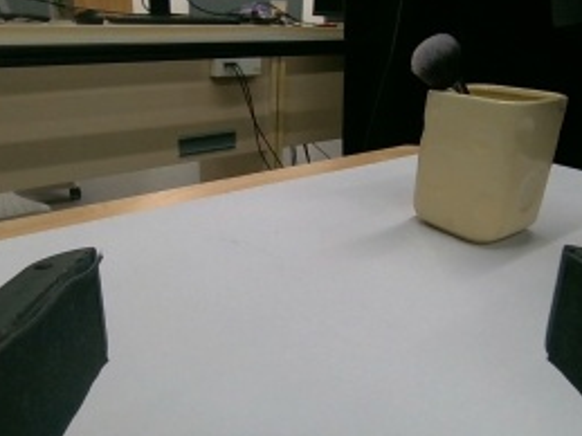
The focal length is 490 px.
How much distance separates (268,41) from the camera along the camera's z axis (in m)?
1.27

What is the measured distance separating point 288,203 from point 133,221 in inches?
5.56

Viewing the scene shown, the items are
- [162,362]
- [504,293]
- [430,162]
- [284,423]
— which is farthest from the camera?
[430,162]

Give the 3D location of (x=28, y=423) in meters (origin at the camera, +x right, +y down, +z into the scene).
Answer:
(-0.037, 0.029, 0.066)

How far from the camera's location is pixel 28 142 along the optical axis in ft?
4.26

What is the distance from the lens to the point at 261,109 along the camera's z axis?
66.95 inches

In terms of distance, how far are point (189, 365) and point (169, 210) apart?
216 millimetres

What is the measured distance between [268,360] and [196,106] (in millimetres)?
1407

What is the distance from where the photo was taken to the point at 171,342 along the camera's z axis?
256 mm

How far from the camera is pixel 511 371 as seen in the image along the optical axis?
0.24 m

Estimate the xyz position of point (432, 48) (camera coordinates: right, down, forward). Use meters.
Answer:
(0.106, -0.127, 0.375)

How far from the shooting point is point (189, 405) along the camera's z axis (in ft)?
0.71

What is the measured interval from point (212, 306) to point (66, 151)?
1.25 meters

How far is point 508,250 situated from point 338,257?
5.25 inches

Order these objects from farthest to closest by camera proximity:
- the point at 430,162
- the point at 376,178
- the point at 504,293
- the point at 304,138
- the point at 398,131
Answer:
the point at 304,138 → the point at 398,131 → the point at 376,178 → the point at 430,162 → the point at 504,293

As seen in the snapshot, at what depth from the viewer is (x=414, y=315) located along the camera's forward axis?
28.9 centimetres

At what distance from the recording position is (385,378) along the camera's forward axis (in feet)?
0.78

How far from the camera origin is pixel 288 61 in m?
1.69

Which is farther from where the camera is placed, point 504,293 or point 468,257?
point 468,257

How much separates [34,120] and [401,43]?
1036 mm

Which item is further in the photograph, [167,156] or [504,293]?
[167,156]

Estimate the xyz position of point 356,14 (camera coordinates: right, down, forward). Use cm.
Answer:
(18.8, -59.0, 144.6)

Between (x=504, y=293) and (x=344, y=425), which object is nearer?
(x=344, y=425)
